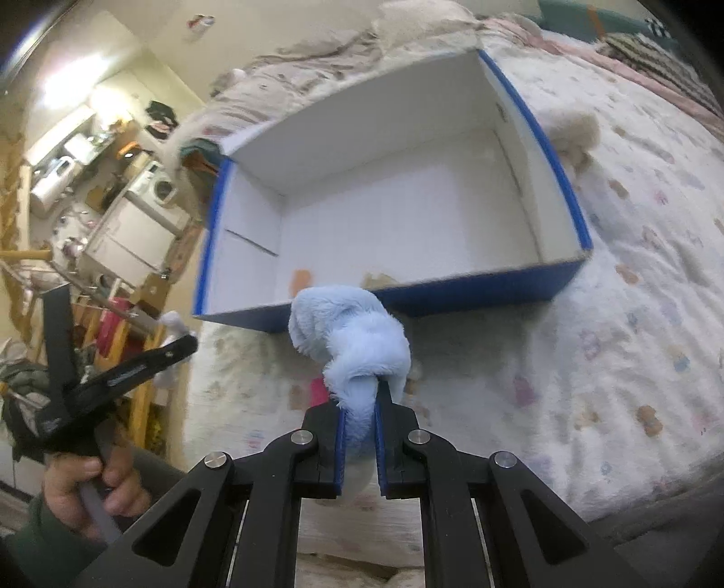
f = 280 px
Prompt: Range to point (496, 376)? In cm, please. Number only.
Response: 20.4

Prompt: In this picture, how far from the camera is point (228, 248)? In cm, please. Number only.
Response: 29.9

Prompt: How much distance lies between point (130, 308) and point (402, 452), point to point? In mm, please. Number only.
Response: 2297

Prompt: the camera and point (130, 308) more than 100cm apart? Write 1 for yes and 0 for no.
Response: 1

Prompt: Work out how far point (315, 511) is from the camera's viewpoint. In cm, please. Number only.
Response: 21.0

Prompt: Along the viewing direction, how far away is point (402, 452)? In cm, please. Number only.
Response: 7.3

